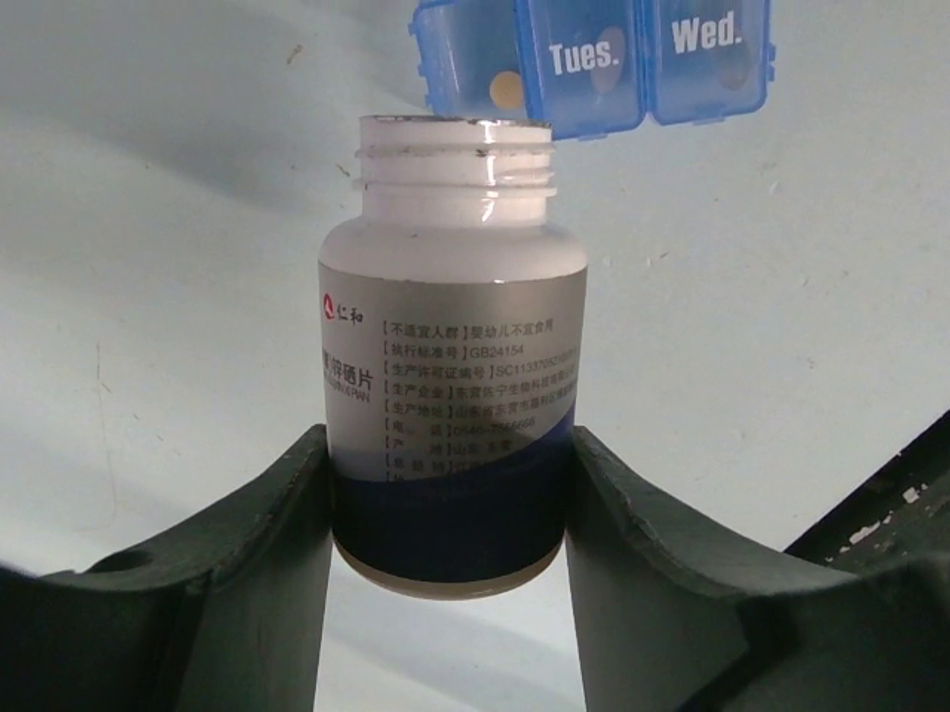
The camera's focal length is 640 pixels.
the white pill bottle grasp width	1.8 inches.
camera-to-white pill bottle distance	3.9 inches.
max dimension of the white pill bottle	3.3 inches.
